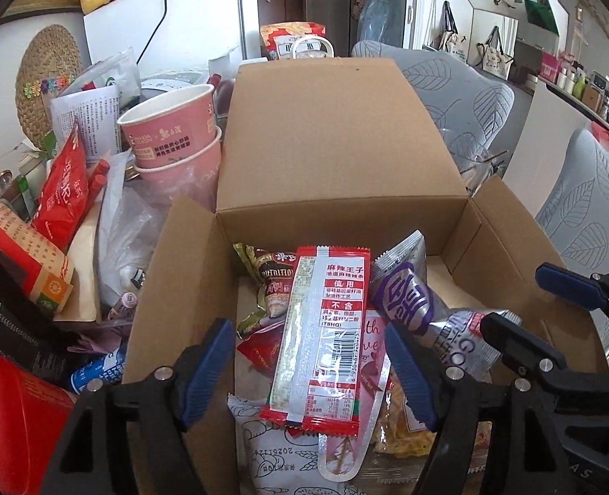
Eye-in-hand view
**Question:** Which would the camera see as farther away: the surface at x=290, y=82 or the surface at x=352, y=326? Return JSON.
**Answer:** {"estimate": "surface at x=290, y=82"}

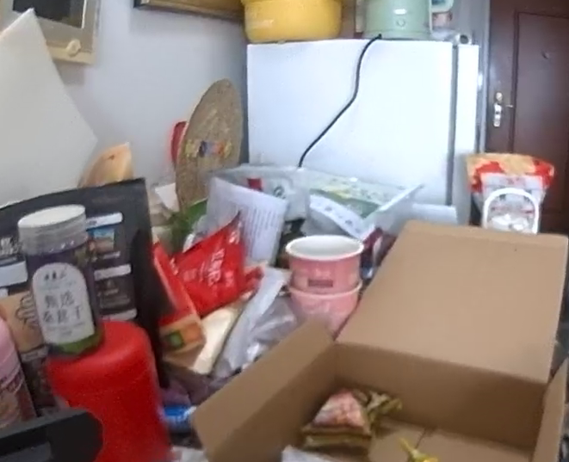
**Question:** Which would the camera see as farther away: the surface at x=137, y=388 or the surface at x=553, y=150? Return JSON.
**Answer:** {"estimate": "surface at x=553, y=150"}

